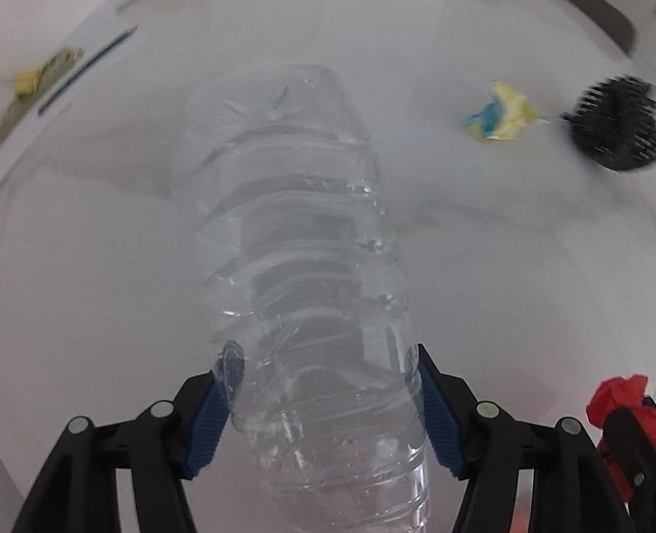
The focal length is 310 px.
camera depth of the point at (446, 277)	16.7 centimetres
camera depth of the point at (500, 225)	17.8 centimetres
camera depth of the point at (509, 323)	16.2 centimetres
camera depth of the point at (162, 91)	19.8 centimetres
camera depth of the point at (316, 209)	14.7 centimetres
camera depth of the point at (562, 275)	17.2 centimetres
